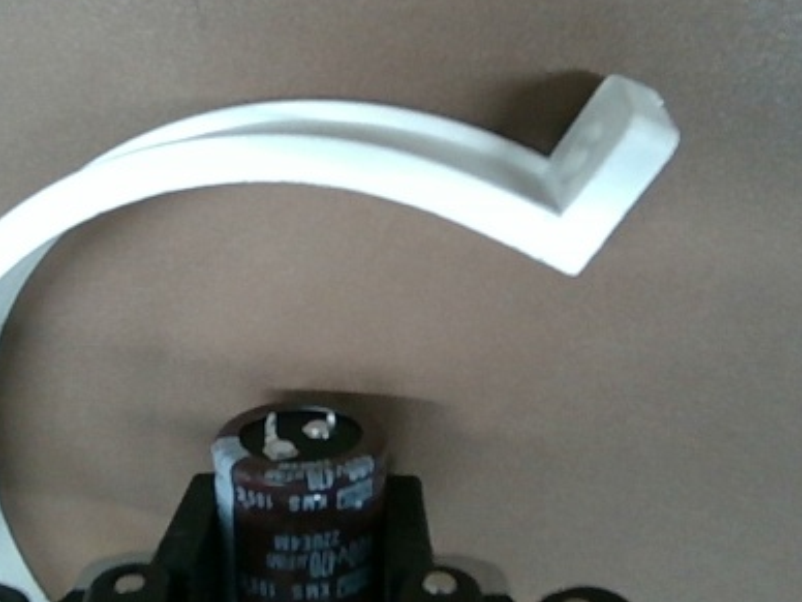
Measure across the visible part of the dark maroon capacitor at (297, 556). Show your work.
True size ≈ 2.5 cm
Edges: (227, 562), (378, 551)
Apparent size = sqrt((378 - 227)^2 + (562 - 551)^2) = 151 px
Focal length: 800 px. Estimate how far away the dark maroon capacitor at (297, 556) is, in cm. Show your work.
Distance from the camera = focal length * true size / apparent size = 800 * 2.5 / 151 = 13.2 cm
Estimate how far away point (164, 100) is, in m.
0.141
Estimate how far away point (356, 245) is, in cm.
14.7
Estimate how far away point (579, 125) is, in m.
0.128
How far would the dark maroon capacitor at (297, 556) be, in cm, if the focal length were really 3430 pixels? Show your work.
Distance from the camera = focal length * true size / apparent size = 3430 * 2.5 / 151 = 56.8 cm
